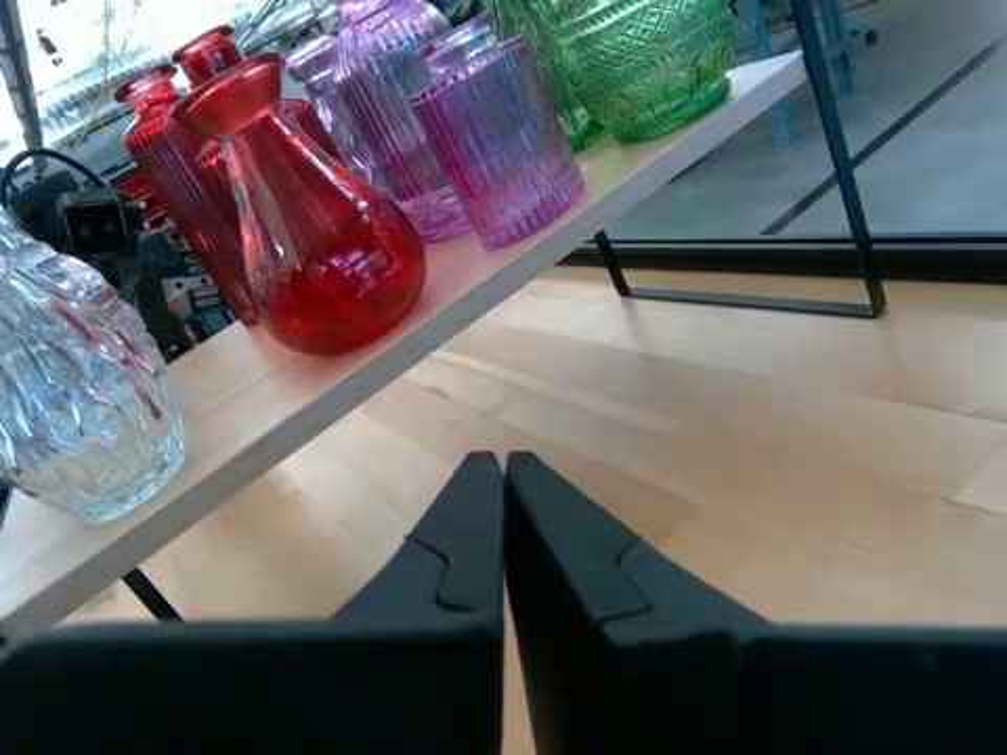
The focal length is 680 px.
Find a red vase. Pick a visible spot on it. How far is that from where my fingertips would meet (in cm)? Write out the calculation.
Where the fingertips would meet: at (498, 488), depth ~ 10.9 cm
Red vase: at (332, 244), depth ~ 23.9 cm
Forward = object depth - fingertip depth = 23.9 - 10.9 = 13.0 cm
Right of the fingertips ~ -4.6 cm
Down from the fingertips ~ -6.3 cm
Total distance = sqrt(forward**2 + right**2 + down**2) = sqrt(13.0**2 + (-4.6)**2 + (-6.3)**2) = 15.2 cm
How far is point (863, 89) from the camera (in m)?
3.262
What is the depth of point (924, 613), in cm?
22.3
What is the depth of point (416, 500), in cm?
43.5
